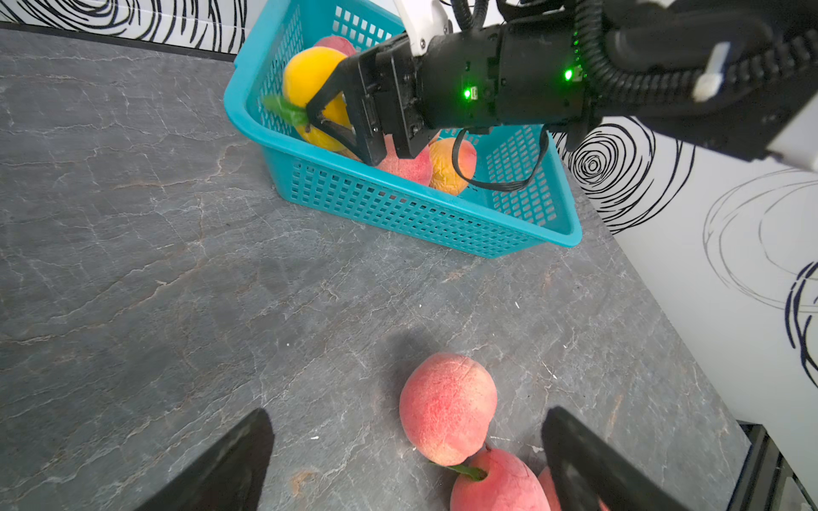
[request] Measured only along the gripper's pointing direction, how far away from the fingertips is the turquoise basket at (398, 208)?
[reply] 21 centimetres more.
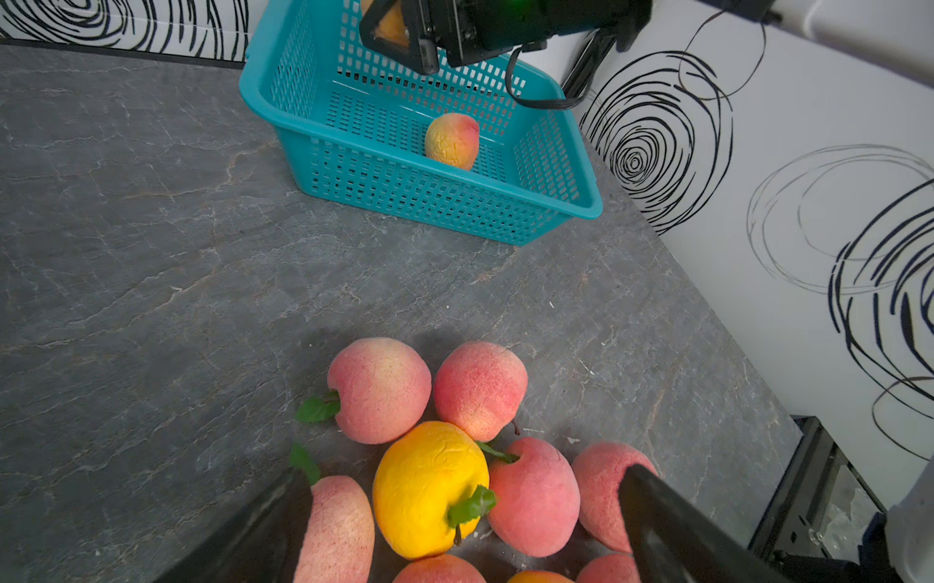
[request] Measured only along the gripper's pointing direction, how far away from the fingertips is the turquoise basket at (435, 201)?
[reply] 28 centimetres more.
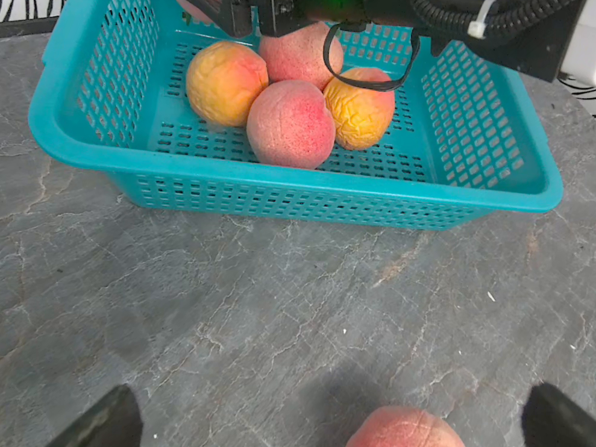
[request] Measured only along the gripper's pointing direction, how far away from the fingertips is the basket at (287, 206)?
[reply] 20 centimetres more.
